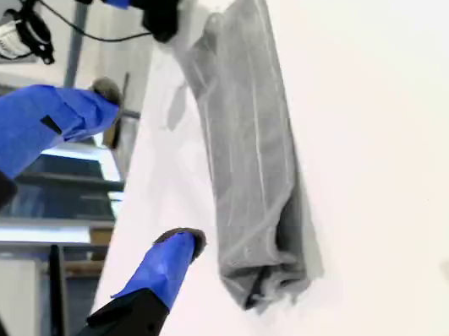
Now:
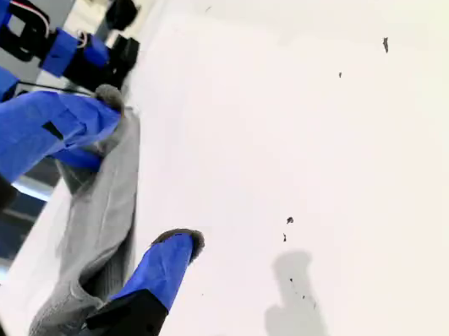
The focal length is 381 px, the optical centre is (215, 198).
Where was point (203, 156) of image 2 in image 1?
[362, 62]
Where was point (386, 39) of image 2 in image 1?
out of view
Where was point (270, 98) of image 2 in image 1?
out of view
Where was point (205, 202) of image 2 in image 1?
[389, 109]
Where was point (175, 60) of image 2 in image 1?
out of view
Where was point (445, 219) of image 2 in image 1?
out of view
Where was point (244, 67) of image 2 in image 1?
out of view
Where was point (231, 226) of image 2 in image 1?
[446, 127]
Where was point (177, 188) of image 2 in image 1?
[336, 103]
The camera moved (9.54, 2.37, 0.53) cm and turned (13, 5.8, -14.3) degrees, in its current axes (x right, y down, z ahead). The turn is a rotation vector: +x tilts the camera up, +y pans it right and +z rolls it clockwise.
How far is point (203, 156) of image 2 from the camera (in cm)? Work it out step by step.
Same point in image 1: (362, 62)
Lens distortion: small
Without the rotation = (362, 62) rotated by (-13, -5.8, 14.3) degrees = (331, 188)
Disparity in x = 331 − 203 = 128 px
Pixels from centre = 331 − 215 = 116 px
Depth = (focal length × move right − pixels from centre × move ahead) / disparity = (381 × 9.54 − 116 × 0.53) / 128 = (3634.74 − 61.48) / 128 = 3573.26 / 128 = 27.9 cm
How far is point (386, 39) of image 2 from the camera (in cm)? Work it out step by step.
Same point in image 1: out of view, so can't triangulate
Estimated depth ≈ 18.0 cm
